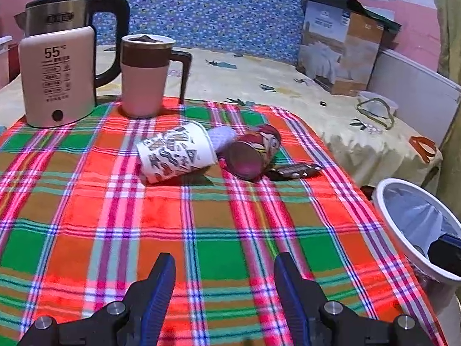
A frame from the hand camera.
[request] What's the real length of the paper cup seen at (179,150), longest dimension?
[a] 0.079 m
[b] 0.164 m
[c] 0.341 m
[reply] [a] 0.079 m
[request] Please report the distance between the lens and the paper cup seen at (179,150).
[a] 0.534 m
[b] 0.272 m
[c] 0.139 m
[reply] [b] 0.272 m
